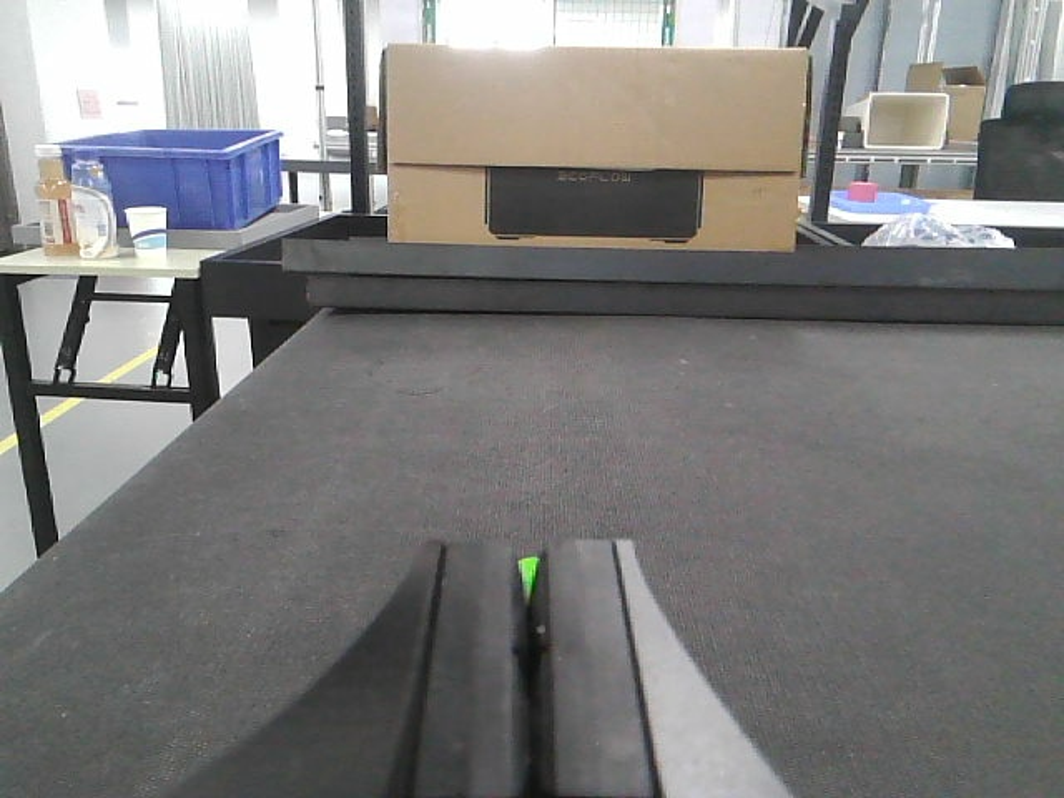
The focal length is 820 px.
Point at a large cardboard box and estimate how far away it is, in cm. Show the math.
Pixel: (596, 147)
Edge pixels: (386, 144), (802, 151)
Apparent size = √((802 − 386)² + (151 − 144)²) = 416 px
Actual size ≈ 48.7 cm
Depth = focal length × actual size ÷ apparent size = 820 × 48.7 ÷ 416 = 96.0 cm
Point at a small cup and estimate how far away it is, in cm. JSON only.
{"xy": [147, 226], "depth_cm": 166.5}
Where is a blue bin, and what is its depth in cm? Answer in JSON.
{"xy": [165, 177], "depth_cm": 165.9}
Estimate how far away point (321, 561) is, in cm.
44.1
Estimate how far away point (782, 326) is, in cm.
88.2
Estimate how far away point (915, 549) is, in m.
0.455
